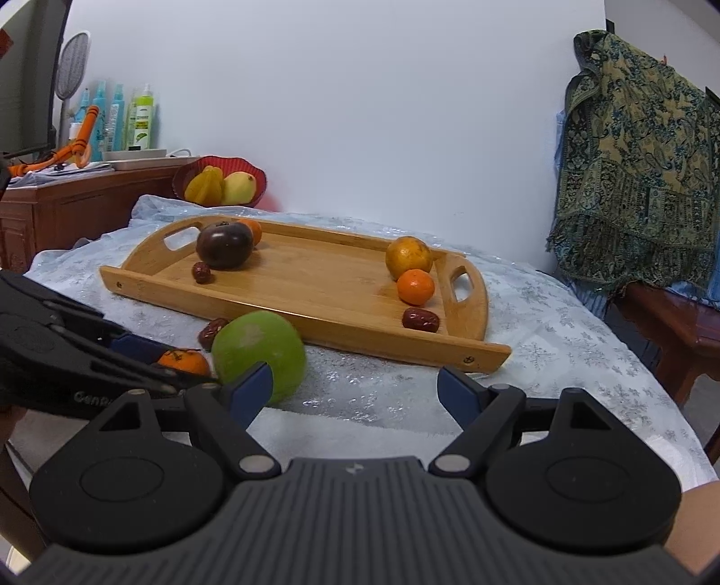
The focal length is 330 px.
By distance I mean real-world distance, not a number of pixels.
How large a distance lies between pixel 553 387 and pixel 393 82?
72.0 cm

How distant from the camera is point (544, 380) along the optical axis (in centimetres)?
24.1

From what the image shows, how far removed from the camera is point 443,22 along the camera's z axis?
0.600m

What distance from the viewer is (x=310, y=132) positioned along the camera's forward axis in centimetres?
74.9

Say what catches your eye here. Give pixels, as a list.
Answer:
- wooden bench [675,320]
- wooden cabinet [68,203]
- patterned cloth [639,189]
- apple [259,356]

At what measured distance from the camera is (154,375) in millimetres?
129

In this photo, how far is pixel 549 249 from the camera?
0.682 metres

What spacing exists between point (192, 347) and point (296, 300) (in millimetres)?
104

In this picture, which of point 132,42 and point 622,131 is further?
point 132,42

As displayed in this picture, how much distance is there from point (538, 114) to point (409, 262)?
2.045ft

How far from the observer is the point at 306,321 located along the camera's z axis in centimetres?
24.0

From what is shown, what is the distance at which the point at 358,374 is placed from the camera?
0.228 metres

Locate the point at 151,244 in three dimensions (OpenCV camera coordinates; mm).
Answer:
(-224, -47, 315)

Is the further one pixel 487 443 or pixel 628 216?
pixel 628 216

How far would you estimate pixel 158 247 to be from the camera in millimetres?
323

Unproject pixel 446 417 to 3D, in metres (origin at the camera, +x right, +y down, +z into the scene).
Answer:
(0.057, 0.083, 0.196)

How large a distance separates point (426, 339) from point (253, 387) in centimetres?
14.9

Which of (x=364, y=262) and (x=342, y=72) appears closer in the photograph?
(x=364, y=262)
